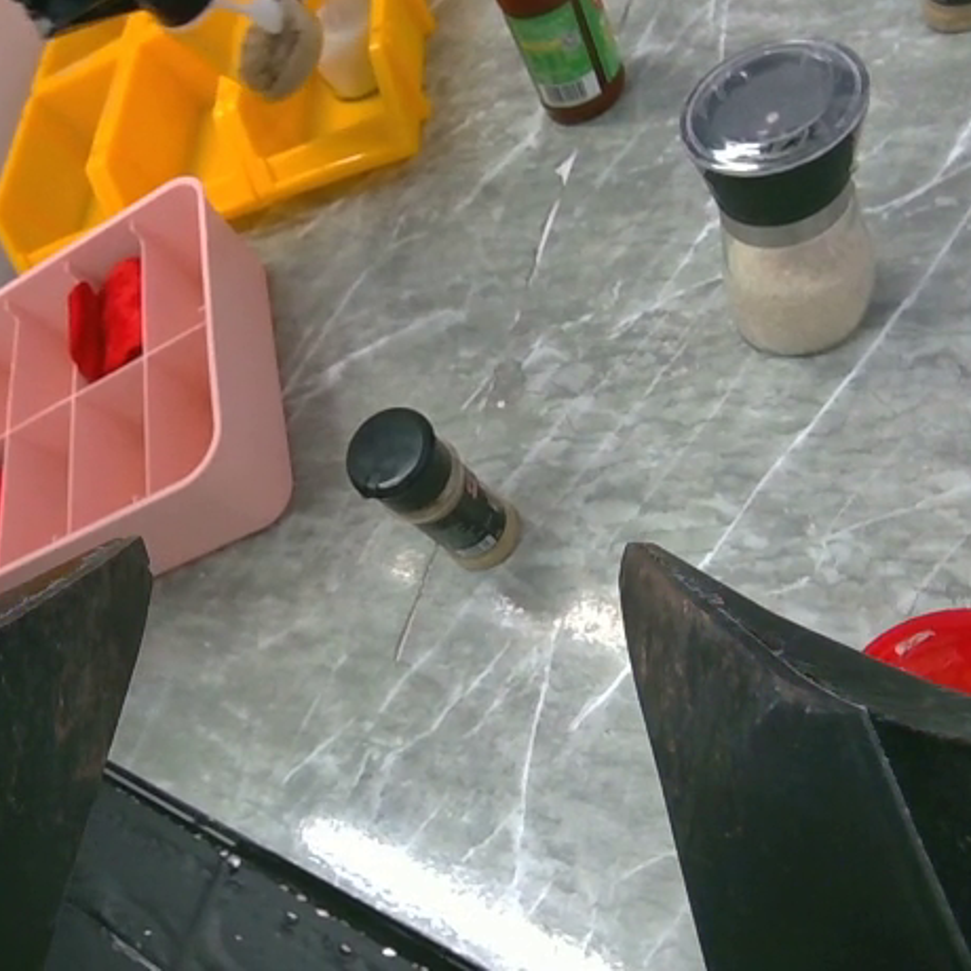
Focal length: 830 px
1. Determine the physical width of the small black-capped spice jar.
3.5 centimetres
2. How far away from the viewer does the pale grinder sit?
29.8 centimetres
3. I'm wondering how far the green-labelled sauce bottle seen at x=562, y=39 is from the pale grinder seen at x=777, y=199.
21.8 centimetres
